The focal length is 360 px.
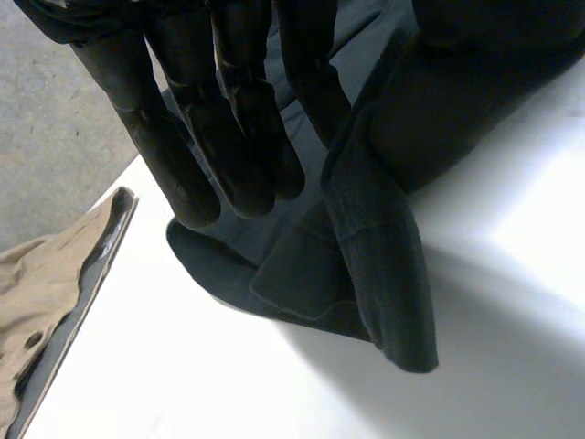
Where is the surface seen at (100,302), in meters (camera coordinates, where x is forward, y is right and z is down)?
(0.366, -0.199, 0.082)

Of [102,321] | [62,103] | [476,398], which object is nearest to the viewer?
[476,398]

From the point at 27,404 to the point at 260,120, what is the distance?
354 millimetres

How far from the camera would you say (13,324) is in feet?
1.39

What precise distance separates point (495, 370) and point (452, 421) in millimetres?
23

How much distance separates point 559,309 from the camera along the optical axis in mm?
122

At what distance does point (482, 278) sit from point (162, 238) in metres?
0.31

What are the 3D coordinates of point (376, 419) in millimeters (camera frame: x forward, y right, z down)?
(139, 32, 77)

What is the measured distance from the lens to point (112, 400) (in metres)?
0.25

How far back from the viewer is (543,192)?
148 millimetres

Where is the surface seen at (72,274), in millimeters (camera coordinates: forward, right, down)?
(401, -249, 59)

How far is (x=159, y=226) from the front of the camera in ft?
1.29

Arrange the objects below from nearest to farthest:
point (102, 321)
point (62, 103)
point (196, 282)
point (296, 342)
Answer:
1. point (296, 342)
2. point (196, 282)
3. point (102, 321)
4. point (62, 103)

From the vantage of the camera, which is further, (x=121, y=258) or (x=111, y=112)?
(x=111, y=112)

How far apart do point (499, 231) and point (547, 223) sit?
17 millimetres

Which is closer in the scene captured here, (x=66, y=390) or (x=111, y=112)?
(x=66, y=390)

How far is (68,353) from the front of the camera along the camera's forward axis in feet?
1.12

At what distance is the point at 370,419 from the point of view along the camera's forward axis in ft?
0.46

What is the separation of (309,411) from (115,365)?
19.2 centimetres

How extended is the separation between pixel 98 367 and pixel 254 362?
0.18m

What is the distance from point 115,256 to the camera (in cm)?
41.5

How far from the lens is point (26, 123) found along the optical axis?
0.59 m

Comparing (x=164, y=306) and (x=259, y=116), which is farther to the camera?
(x=164, y=306)
